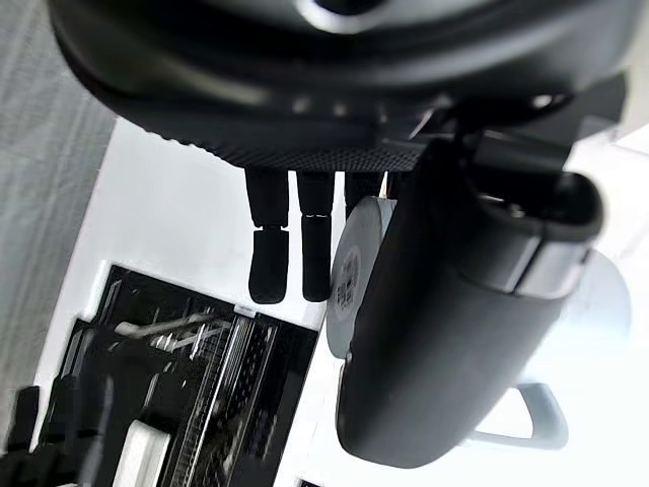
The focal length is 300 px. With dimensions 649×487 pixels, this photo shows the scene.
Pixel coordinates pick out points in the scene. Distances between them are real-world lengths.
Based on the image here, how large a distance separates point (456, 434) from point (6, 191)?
93.4 centimetres

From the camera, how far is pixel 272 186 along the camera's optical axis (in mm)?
124

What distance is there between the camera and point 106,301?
0.813 meters

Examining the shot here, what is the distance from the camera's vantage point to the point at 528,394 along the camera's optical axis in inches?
4.85

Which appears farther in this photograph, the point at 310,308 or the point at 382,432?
the point at 310,308

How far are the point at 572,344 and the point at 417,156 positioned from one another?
0.335ft

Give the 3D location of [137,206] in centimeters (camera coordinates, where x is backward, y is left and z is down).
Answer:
(-79.4, 53.0, -13.6)

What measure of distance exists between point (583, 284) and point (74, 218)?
3.415 ft

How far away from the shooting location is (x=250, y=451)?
769mm

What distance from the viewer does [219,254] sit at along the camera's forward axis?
30.46 inches

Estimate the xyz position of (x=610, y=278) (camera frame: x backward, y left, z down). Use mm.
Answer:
(-122, -109, 8)

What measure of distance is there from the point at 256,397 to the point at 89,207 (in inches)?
26.34

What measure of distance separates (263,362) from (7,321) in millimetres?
605

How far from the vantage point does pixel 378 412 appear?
0.063 m

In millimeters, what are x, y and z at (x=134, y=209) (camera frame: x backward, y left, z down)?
(-795, 538, -128)

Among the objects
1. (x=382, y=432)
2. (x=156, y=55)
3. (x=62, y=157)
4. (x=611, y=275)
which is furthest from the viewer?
(x=62, y=157)

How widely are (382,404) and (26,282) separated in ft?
3.292

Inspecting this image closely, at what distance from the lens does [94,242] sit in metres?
0.810

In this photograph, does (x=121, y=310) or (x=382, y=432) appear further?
(x=121, y=310)

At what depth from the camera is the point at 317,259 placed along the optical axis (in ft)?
0.488

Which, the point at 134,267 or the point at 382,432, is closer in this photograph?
the point at 382,432

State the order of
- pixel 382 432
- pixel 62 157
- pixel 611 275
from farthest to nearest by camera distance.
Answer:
1. pixel 62 157
2. pixel 611 275
3. pixel 382 432

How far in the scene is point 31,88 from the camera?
0.610 metres
